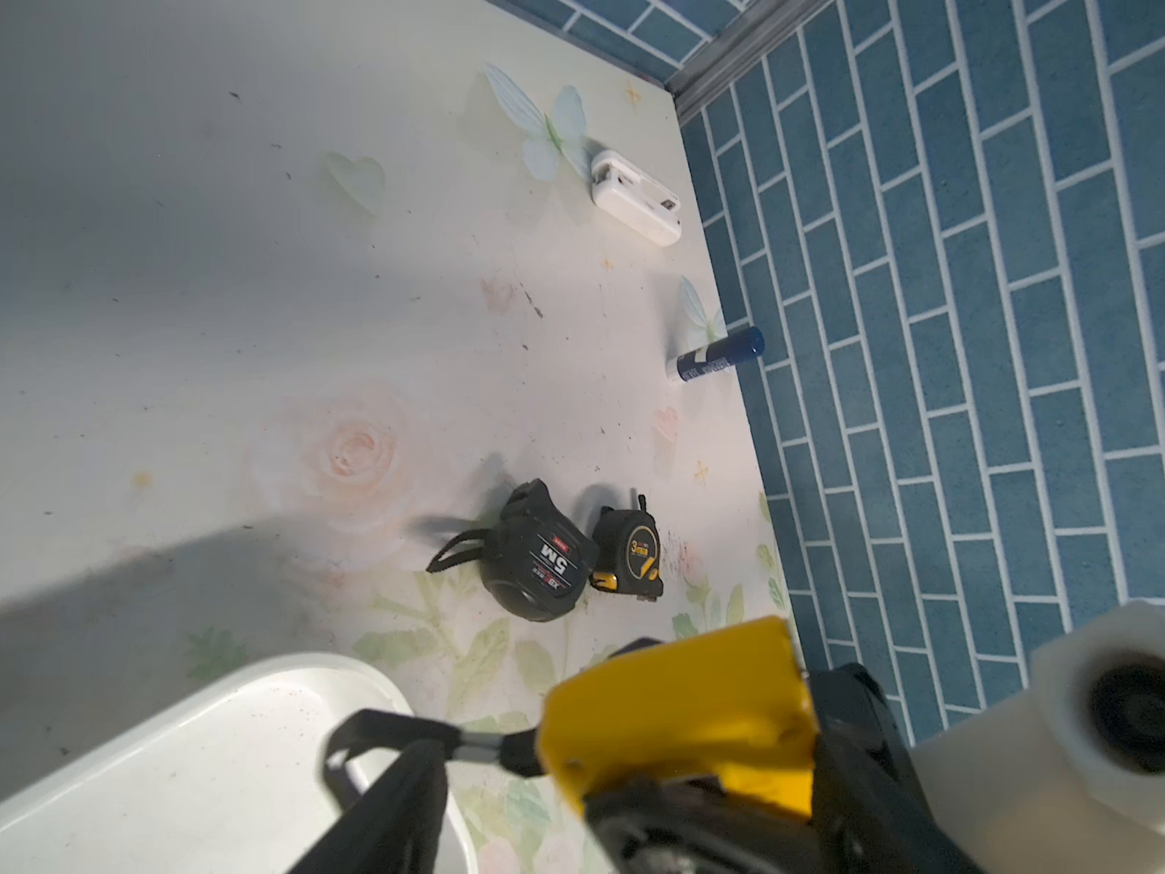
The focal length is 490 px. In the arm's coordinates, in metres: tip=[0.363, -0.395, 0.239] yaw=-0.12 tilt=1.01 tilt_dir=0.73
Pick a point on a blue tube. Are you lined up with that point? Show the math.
Blue tube: pixel (693, 365)
Going straight down, the gripper lands at: (304, 649)
Error right in the image ≈ 0.288 m
Error up in the image ≈ 0.222 m
Image right, in the arm's axes = (cos(yaw), sin(yaw)) = (cos(-0.12), sin(-0.12)) = (0.993, -0.120)
Image up, in the arm's axes = (-sin(yaw), cos(yaw)) = (0.120, 0.993)
Move = error right × image right + error up × image up = 0.288 × (0.993, -0.120) + 0.222 × (0.120, 0.993) = (0.313, 0.186) m
Target = tip + move = (0.363, -0.395) + (0.313, 0.186) = (0.676, -0.209) m
Length of the move = √(0.313² + 0.186²) = 0.364 m
Lined up (within 0.02 m)? 0.364 ≥ 0.02, so no
